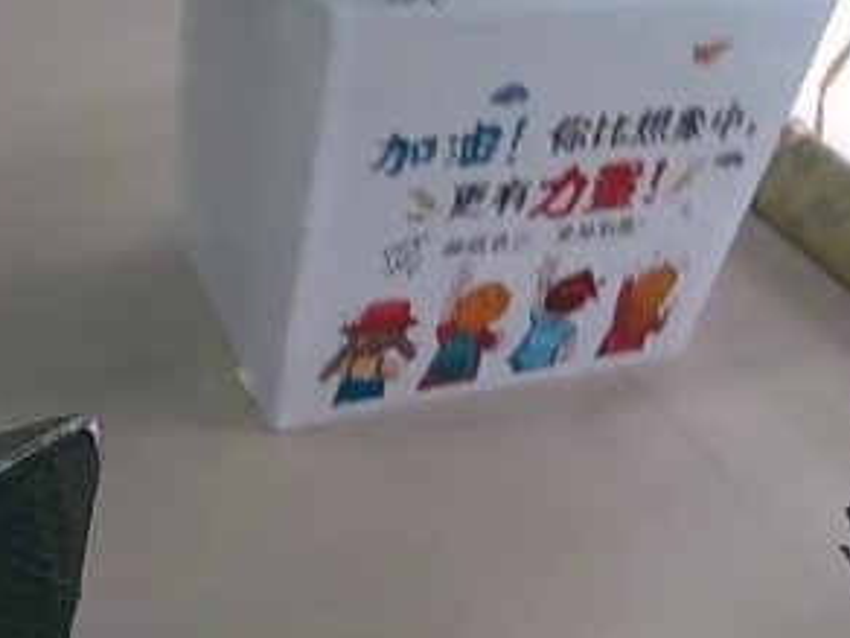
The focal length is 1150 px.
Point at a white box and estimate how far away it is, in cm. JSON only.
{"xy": [473, 103], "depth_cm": 29.5}
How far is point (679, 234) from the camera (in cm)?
35.0
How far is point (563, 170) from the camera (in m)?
0.32
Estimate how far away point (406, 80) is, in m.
0.28
